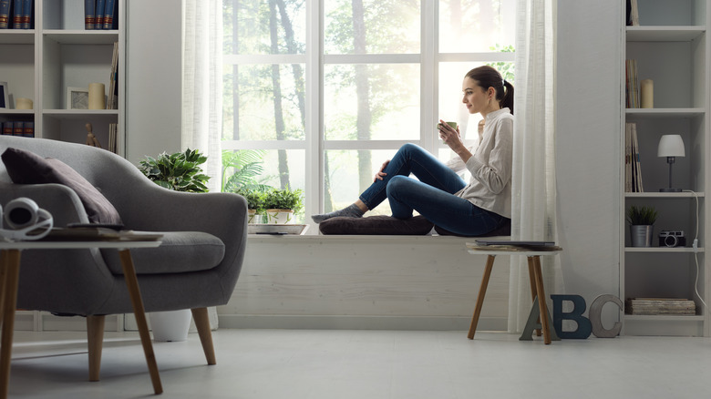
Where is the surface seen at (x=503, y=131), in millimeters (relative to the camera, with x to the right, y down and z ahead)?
(717, -329, 3633)

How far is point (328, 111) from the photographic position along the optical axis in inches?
167

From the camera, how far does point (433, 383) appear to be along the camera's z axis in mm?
2285

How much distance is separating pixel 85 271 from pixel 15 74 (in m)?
2.37

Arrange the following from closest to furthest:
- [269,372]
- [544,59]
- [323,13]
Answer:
[269,372]
[544,59]
[323,13]

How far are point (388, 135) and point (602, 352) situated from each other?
1.78 metres

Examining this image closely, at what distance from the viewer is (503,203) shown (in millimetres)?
3635

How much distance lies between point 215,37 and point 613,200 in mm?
2115

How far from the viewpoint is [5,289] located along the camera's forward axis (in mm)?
1854

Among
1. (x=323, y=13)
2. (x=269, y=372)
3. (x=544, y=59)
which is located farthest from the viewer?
(x=323, y=13)

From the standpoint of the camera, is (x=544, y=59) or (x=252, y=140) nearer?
(x=544, y=59)

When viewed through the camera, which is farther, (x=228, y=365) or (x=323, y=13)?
(x=323, y=13)

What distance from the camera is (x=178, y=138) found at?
3734mm

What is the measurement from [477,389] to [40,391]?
1251 millimetres

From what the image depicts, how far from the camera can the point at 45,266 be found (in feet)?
7.32

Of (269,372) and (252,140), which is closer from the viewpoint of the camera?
(269,372)

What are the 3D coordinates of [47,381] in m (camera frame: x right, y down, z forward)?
(-0.94, 0.56, 2.29)

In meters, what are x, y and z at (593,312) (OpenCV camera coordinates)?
(1.09, 0.52, 3.42)

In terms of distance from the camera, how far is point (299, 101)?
4266mm

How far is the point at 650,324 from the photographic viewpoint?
354 cm

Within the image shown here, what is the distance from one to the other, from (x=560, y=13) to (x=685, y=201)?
1196mm

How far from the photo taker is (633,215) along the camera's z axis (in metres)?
3.68

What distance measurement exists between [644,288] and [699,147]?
30.2 inches
